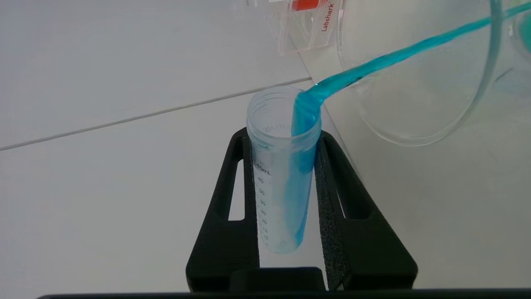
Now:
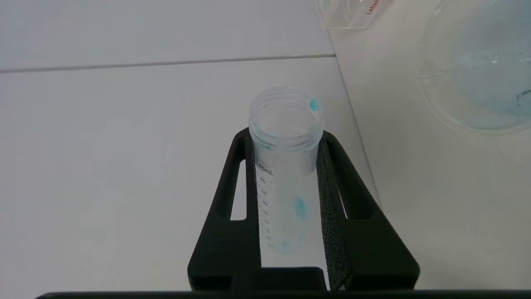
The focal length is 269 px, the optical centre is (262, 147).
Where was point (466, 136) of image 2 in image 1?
[453, 138]
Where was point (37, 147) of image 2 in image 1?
[15, 225]
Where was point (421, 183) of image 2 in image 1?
[423, 199]
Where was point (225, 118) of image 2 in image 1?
[201, 163]
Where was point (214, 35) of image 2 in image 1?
[184, 83]
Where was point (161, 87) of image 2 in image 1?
[135, 143]
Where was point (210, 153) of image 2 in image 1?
[188, 202]
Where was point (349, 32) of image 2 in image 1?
[317, 52]
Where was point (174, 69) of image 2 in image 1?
[147, 123]
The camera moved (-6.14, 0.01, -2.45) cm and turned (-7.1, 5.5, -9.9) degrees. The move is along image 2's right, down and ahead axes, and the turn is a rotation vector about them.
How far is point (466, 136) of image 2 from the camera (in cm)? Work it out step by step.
In image 1: (453, 138)
Lens distortion: small
Without the rotation = (453, 138) rotated by (7.1, -5.5, 9.9) degrees = (419, 135)
Disparity in x = 419 - 466 = -47 px
Pixels from centre = 419 - 262 = 157 px
Depth = (focal length * move right - pixels from centre * move ahead) / disparity = (269 * (-6.14) - 157 * (-2.45)) / (-47) = (-1651.66 - (-384.65)) / (-47) = -1267.01 / (-47) = 27.0 cm
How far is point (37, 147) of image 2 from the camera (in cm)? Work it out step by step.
In image 1: (15, 225)
Lens distortion: small
Without the rotation = (15, 225) rotated by (7.1, -5.5, 9.9) degrees = (-40, 147)
Disparity in x = -40 - 37 = -77 px
Pixels from centre = -40 - 262 = -302 px
Depth = (focal length * move right - pixels from centre * move ahead) / disparity = (269 * (-6.14) - (-302) * (-2.45)) / (-77) = (-1651.66 - 739.9) / (-77) = -2391.56 / (-77) = 31.1 cm
